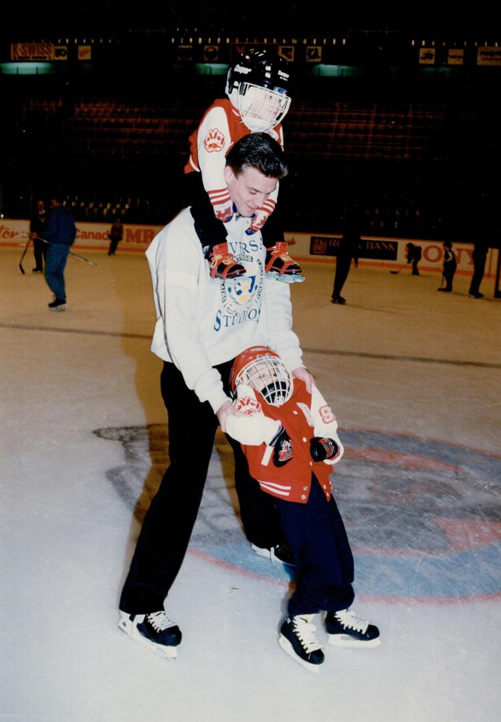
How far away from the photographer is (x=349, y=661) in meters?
2.16

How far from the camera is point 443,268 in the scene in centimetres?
1261

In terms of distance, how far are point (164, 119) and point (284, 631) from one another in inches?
938

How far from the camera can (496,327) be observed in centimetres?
851

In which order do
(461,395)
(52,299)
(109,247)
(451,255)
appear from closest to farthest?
(461,395) < (52,299) < (451,255) < (109,247)

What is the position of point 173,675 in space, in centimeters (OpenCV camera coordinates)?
(-21, 86, 205)

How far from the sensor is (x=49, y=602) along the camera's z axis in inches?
93.7

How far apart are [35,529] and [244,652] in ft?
3.62

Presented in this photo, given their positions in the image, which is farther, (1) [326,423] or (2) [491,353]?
(2) [491,353]

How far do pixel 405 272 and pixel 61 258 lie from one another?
398 inches

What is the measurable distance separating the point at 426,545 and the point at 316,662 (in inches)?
38.9

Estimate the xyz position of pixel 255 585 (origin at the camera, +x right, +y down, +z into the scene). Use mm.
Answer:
(16, 768, 2574)

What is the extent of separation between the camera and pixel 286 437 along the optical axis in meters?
1.99

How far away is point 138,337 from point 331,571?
5.06 meters

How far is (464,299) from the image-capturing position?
11.4 metres

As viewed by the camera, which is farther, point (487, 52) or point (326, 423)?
point (487, 52)

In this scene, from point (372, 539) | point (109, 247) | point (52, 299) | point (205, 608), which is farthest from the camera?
point (109, 247)

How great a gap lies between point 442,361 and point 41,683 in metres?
5.06

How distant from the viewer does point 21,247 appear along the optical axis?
18406 mm

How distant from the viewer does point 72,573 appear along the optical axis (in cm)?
257

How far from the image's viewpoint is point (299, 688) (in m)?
2.02

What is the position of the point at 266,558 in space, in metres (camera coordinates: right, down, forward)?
(0.06, 0.73, 2.79)

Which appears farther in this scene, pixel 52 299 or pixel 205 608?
pixel 52 299
